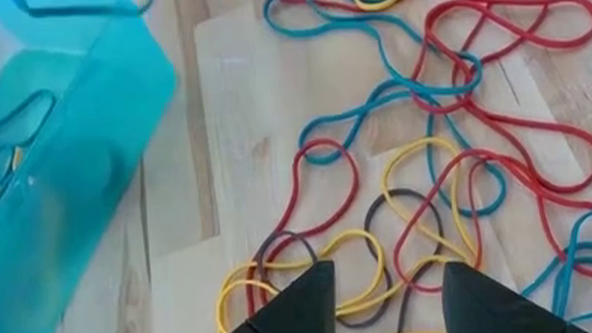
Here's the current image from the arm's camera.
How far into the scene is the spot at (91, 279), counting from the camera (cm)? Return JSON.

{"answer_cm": 27.7}

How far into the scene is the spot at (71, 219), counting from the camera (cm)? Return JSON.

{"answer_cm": 26.8}

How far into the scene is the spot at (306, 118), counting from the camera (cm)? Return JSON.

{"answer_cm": 27.2}

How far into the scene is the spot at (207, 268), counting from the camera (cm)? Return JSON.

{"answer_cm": 25.3}

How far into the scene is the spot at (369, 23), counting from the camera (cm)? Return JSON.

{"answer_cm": 28.6}

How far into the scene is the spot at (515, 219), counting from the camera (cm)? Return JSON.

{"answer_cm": 20.6}

